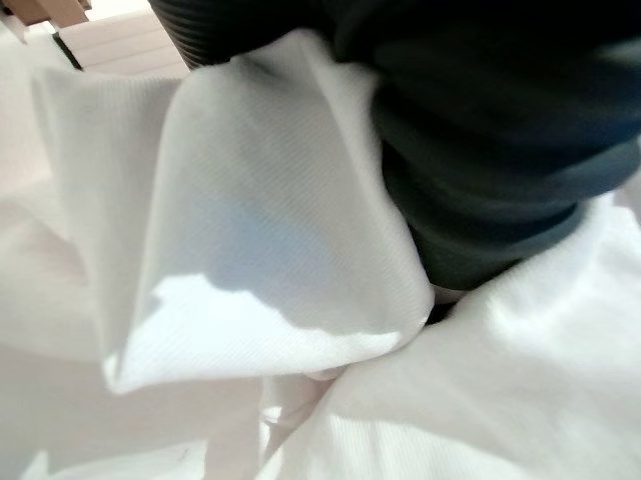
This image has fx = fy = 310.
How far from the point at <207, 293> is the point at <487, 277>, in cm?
Approximately 5.7 centimeters

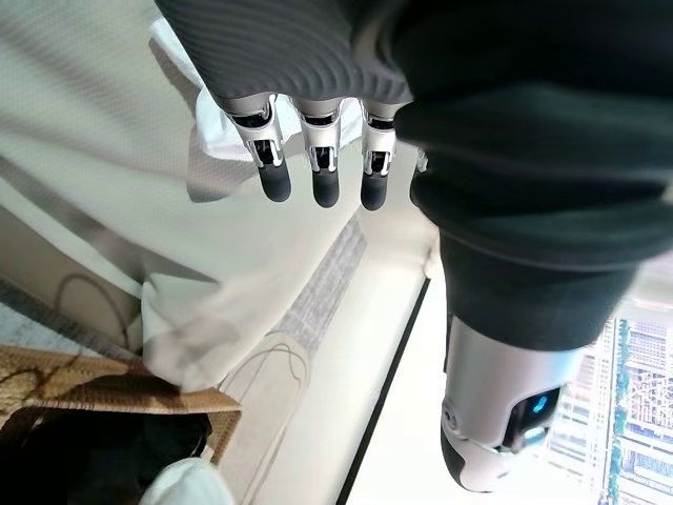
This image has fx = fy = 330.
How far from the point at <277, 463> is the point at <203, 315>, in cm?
Approximately 106.6 centimeters

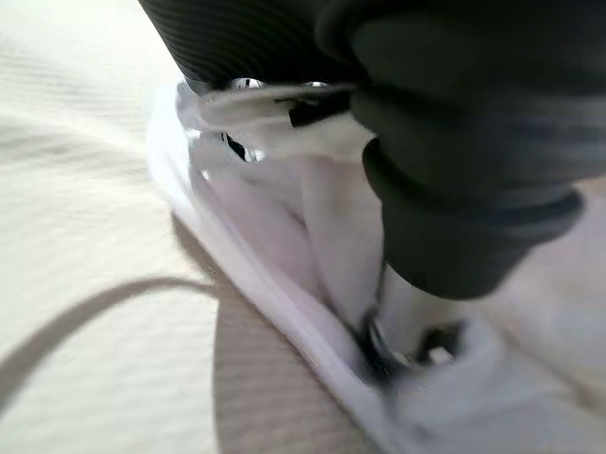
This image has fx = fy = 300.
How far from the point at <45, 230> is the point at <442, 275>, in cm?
Approximately 11.0 centimeters

